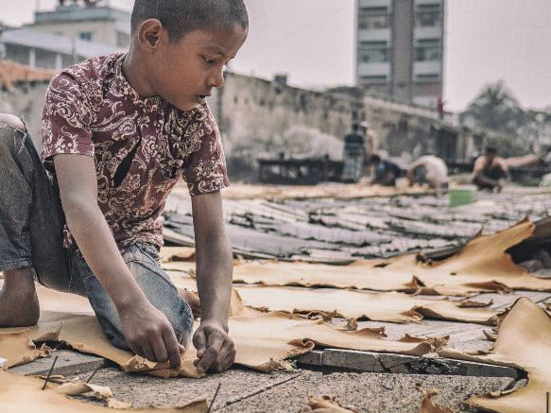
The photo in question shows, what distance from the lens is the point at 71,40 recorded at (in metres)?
7.96

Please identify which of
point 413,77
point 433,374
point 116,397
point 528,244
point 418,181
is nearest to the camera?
point 116,397

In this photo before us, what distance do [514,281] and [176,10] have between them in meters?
1.78

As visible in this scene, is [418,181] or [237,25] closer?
[237,25]

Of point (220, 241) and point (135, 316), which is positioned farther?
point (220, 241)

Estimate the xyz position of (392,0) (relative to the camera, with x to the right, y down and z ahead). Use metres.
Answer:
(0.45, -0.79, 3.44)

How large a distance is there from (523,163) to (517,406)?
10718 millimetres

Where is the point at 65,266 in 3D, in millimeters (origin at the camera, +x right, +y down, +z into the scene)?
(-497, 144, 2127)

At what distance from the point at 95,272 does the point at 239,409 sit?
44cm

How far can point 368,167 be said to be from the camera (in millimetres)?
11449

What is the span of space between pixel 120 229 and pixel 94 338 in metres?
0.31

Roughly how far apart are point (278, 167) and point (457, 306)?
8.86 m

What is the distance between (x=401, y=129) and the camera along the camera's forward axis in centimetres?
1215

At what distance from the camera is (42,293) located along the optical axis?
253 centimetres

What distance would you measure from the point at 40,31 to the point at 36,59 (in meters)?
0.42

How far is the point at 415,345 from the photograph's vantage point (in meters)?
1.88

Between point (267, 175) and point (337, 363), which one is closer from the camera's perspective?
point (337, 363)

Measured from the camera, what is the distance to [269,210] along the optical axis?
16.8ft

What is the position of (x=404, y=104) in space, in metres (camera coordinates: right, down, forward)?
(1.32, -1.05, 9.37)

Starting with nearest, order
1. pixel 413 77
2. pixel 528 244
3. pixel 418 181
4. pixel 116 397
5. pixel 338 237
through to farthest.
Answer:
pixel 116 397 → pixel 528 244 → pixel 338 237 → pixel 413 77 → pixel 418 181

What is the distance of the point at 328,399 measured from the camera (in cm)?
147

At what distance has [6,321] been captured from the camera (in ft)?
6.44

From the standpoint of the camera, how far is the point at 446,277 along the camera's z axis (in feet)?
10.3
